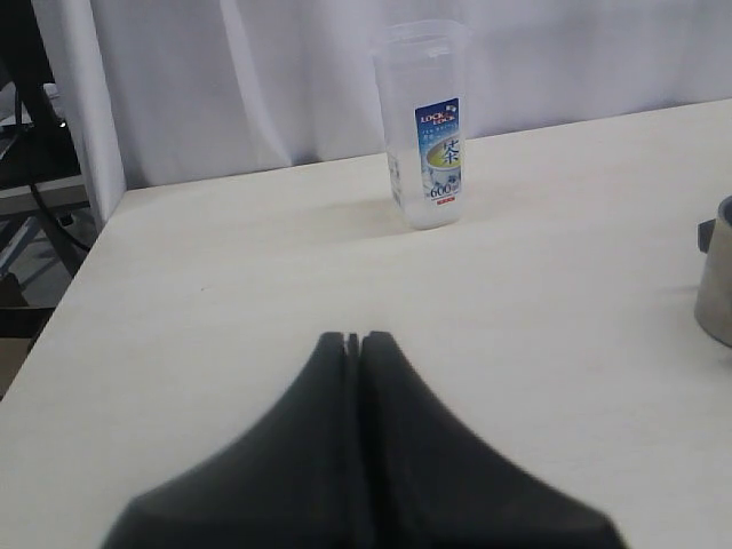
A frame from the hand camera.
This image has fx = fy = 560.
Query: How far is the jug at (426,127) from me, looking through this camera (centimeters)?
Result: It's about 46.5 cm away.
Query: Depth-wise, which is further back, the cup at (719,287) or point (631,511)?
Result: the cup at (719,287)
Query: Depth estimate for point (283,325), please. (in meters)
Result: About 0.431 m.
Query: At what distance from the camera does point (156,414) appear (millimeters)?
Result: Depth: 370 mm.
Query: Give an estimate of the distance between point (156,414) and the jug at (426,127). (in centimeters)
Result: Just about 29.5 cm.
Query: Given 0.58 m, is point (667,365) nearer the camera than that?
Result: yes
